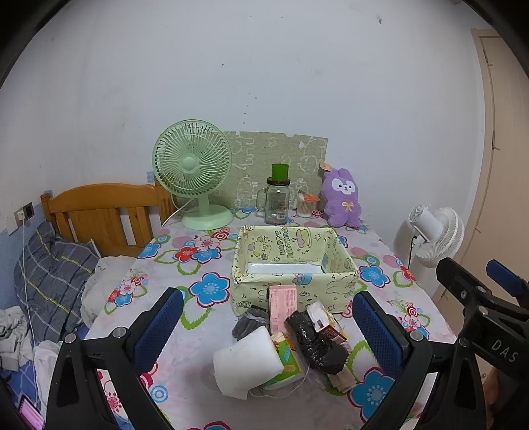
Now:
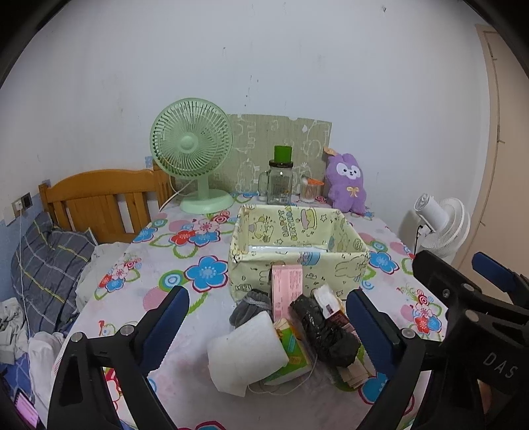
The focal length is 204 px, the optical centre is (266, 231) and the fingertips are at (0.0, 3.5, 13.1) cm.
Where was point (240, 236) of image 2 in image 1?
[240, 257]
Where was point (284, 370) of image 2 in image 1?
[280, 377]
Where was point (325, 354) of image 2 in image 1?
[316, 363]
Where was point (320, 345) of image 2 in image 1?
[312, 355]
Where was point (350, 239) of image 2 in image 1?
[342, 258]
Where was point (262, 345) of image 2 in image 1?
[261, 355]
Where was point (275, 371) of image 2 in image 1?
[272, 378]
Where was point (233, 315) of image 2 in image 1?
[235, 329]
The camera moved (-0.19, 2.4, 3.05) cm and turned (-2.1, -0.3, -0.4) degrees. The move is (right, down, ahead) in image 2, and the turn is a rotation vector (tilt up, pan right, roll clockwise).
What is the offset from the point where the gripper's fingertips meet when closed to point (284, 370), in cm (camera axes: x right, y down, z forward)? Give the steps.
In image 1: (280, 377)
Lens distortion: too large to triangulate
Estimated depth ≈ 17.9 cm
Right of the camera ≈ 1.8 cm
Down from the camera ≈ 14.8 cm
Offset = (right, down, depth) − fingertips = (1.8, 14.8, 17.9) − (0.0, 3.5, 13.1) = (1.8, 11.3, 4.8) cm
Would closing now pinch that exact spot? no
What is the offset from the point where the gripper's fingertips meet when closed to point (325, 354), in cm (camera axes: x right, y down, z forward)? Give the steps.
In image 1: (316, 363)
Lens distortion: significant, but it mostly cancels in the depth
With the camera's turn undone = (316, 363) rotated by (2.1, 0.3, 0.4) degrees = (315, 353)
Shift in x = 315 − 325 = -10 px
Pixels from centre = 315 − 266 = 49 px
Depth = (focal length × move right − pixels from centre × move ahead) / shift = (204 × (-0.19) − 49 × 3.05) / (-10) = (-38.76 − 149.45) / (-10) = -188.21 / (-10) = 18.8 cm
Right of the camera ≈ 6.5 cm
Down from the camera ≈ 13.5 cm
Offset = (right, down, depth) − fingertips = (6.5, 13.5, 18.8) − (0.0, 3.5, 13.1) = (6.5, 10.0, 5.7) cm
Would closing now pinch that exact spot? no
